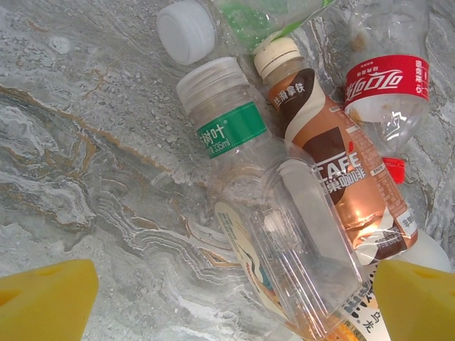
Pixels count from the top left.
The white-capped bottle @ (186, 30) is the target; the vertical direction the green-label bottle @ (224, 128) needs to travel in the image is up.
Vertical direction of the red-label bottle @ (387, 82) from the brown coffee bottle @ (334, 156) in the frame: up
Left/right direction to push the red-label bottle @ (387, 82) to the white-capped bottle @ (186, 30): left.
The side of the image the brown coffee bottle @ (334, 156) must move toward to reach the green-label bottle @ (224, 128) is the left.
